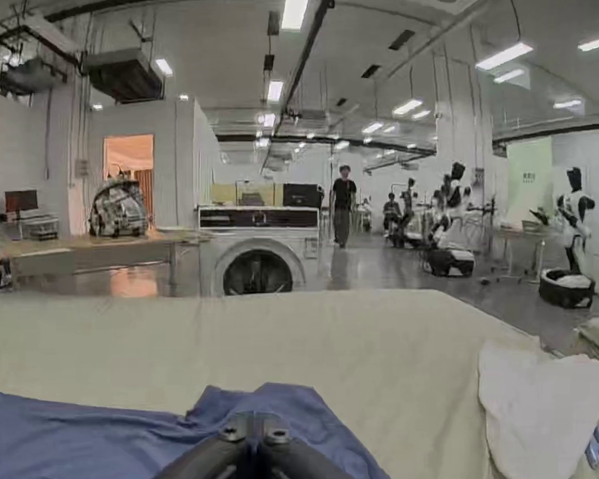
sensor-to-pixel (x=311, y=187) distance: 27 ft
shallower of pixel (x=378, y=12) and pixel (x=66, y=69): Pixel (x=66, y=69)
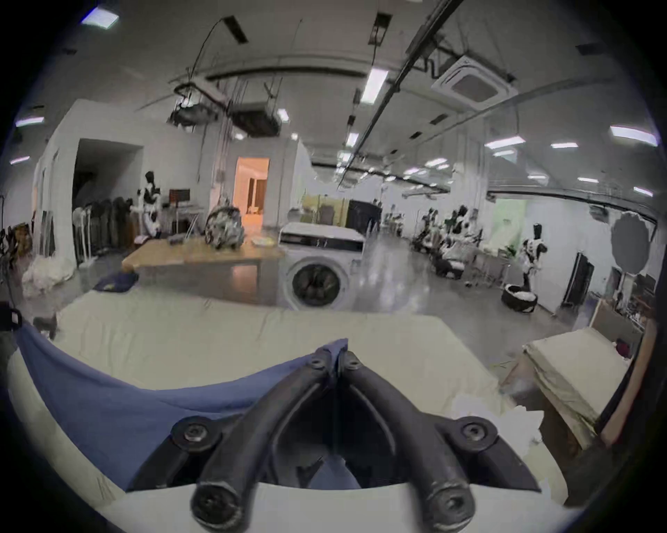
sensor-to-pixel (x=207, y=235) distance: 4 ft
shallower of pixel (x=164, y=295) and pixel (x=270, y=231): Pixel (x=164, y=295)
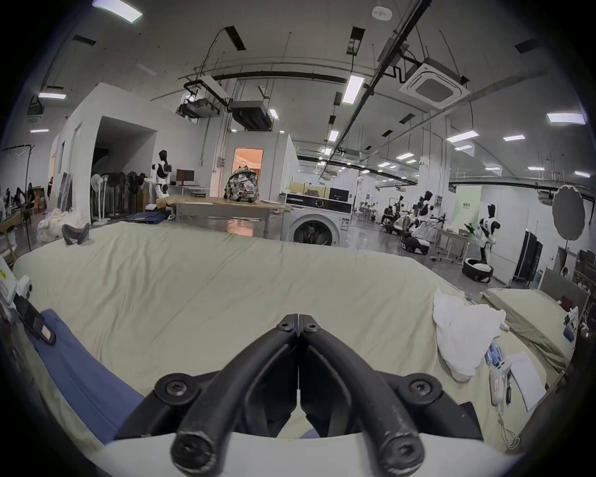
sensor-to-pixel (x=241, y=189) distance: 4 ft
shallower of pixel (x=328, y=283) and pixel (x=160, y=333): Pixel (x=160, y=333)
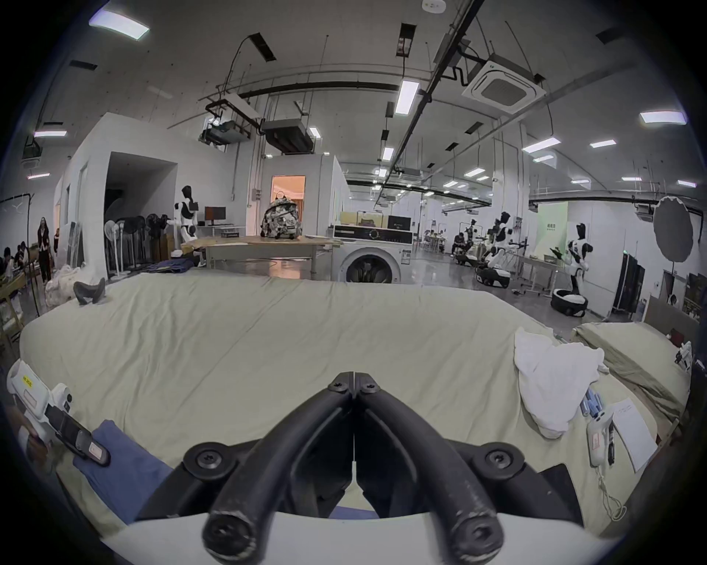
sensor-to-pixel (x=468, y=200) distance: 22 ft
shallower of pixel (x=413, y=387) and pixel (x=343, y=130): Pixel (x=413, y=387)
